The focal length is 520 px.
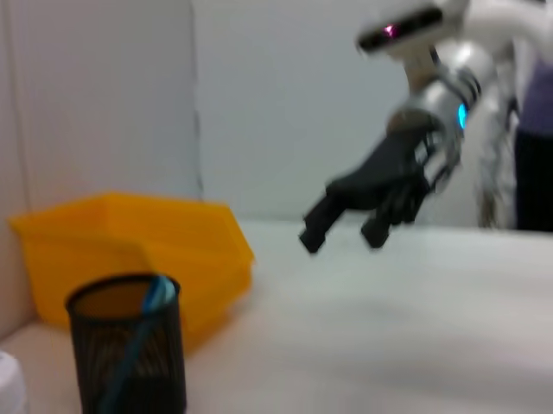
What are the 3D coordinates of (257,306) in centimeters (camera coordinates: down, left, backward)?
(11.2, 1.6, -60.3)

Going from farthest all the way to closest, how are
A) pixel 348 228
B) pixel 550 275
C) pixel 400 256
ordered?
1. pixel 348 228
2. pixel 400 256
3. pixel 550 275

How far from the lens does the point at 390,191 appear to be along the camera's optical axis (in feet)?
1.35

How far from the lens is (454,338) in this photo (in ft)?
1.71

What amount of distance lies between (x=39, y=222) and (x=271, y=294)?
0.886 feet

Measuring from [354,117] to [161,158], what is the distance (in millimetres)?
322

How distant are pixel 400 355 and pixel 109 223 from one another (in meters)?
0.38

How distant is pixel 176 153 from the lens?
878mm

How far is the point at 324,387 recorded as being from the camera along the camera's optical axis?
0.45m

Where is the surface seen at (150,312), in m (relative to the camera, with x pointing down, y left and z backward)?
(0.073, 0.084, -0.370)

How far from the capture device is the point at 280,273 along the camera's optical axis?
698 millimetres

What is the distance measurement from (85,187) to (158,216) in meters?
0.11

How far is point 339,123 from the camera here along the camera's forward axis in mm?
878

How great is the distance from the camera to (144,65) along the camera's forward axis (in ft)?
2.53

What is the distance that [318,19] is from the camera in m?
0.85

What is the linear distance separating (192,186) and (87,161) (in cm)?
29.4

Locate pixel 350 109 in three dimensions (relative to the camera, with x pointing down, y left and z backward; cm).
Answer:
(-16.3, -13.1, -86.8)

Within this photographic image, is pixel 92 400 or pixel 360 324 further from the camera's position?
pixel 360 324

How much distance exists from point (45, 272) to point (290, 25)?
21.47 inches

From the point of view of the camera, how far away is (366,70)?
84.6cm

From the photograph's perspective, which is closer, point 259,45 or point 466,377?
point 466,377

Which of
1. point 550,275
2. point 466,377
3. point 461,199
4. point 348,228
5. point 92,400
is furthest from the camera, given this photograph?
point 461,199

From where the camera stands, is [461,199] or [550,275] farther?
[461,199]
